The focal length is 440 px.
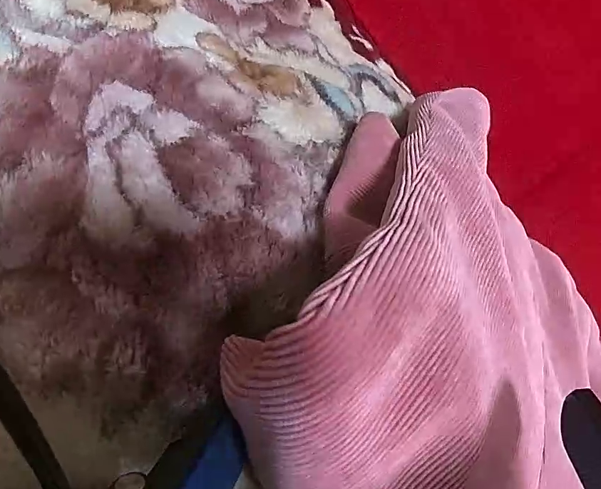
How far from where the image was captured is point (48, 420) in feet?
0.30

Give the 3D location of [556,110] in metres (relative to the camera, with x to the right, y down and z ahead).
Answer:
(0.253, -0.144, 0.378)

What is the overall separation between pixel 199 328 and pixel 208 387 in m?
0.02

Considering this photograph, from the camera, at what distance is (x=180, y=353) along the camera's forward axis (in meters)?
0.12

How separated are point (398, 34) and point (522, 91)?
0.14 meters

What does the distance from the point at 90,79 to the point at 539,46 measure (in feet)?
1.36

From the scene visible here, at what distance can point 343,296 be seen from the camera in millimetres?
98

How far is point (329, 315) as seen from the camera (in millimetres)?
95

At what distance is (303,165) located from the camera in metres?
0.19

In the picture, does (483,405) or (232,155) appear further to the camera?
(232,155)

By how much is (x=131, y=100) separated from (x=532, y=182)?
375 millimetres

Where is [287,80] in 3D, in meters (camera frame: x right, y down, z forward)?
(-0.010, -0.088, 0.227)

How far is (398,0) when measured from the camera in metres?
0.37

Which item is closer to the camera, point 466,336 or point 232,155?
point 466,336

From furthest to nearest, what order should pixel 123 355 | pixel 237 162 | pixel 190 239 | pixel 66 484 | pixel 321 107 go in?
pixel 321 107 > pixel 237 162 > pixel 190 239 > pixel 123 355 > pixel 66 484

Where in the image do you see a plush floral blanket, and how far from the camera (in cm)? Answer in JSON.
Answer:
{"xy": [88, 127], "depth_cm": 13.7}

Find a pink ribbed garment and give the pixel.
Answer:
(423, 355)

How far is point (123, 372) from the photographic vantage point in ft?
0.36

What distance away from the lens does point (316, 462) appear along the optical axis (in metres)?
0.09
